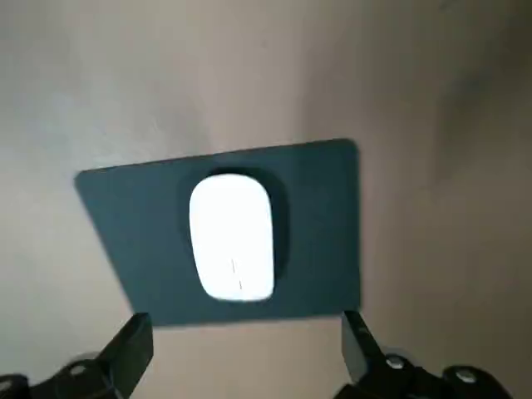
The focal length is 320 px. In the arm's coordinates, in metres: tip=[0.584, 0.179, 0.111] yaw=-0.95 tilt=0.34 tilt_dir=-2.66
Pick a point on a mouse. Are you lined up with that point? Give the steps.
Mouse: at (233, 234)
Spot straight below the gripper: (260, 224)
Gap right in the image ≈ -0.021 m
Gap up in the image ≈ -0.010 m
Image right, in the arm's axes = (cos(yaw), sin(yaw)) = (cos(-0.95), sin(-0.95)) = (0.582, -0.813)
Image up, in the arm's axes = (-sin(yaw), cos(yaw)) = (0.813, 0.582)
Move = gap right × image right + gap up × image up = -0.021 × (0.582, -0.813) + (-0.010) × (0.813, 0.582) = (-0.020, 0.011) m
New position = tip + move = (0.584, 0.179) + (-0.020, 0.011) = (0.564, 0.190) m
Distance to move = √((-0.020)² + 0.011²) = 0.023 m
Lined up (within 0.02 m)? 0.023 ≥ 0.02, so no
